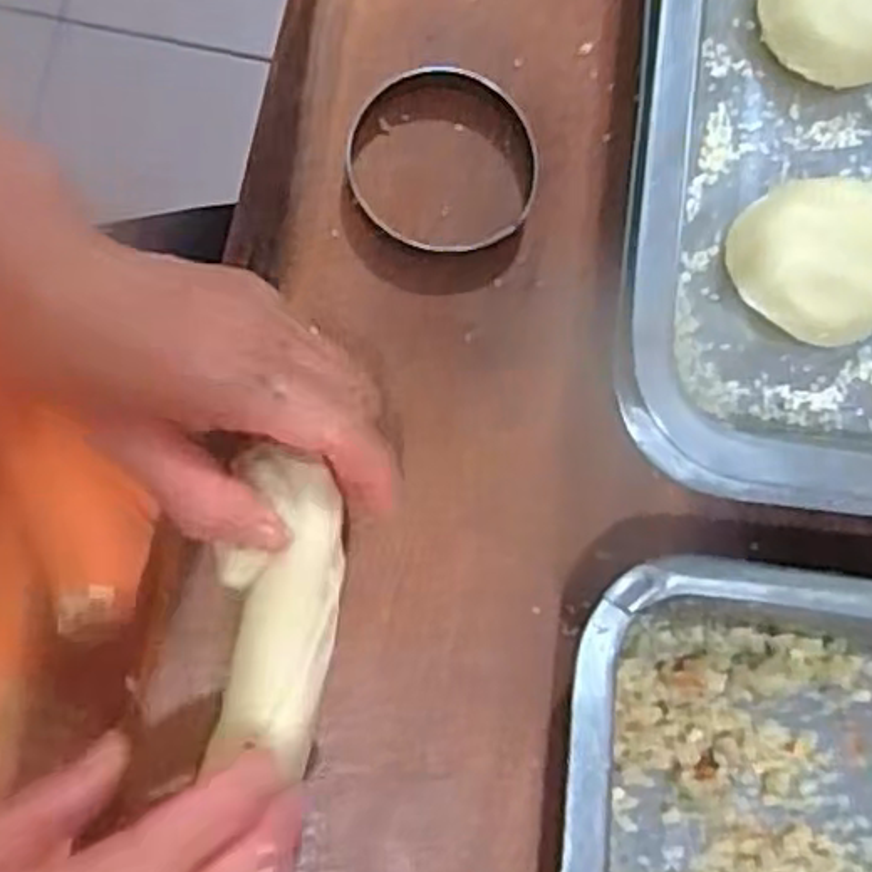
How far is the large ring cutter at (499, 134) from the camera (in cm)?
36.8
